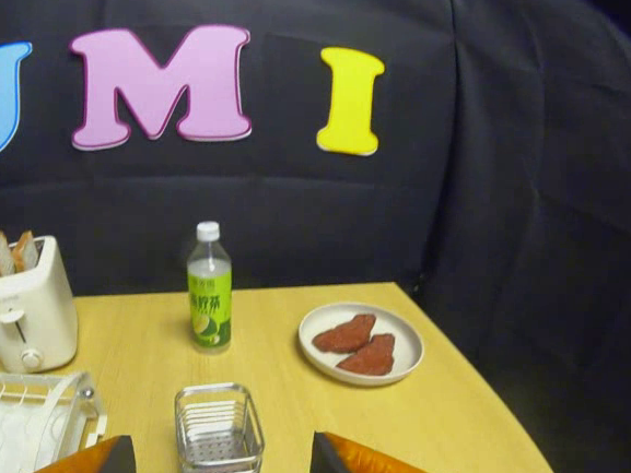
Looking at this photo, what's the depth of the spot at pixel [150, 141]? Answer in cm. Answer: Seen from the camera, the spot at pixel [150, 141] lies at a depth of 59.1 cm.
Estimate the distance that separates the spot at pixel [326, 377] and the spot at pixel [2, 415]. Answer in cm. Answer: Between the spot at pixel [326, 377] and the spot at pixel [2, 415], the distance is 44.6 cm.
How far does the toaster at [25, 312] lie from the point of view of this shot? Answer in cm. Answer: Measured from the camera, the toaster at [25, 312] is 32.6 cm away.
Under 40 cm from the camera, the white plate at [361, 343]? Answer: No
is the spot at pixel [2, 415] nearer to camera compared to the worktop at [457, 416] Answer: Yes
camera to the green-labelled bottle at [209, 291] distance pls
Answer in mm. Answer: The distance between the lens and the green-labelled bottle at [209, 291] is 432 mm.
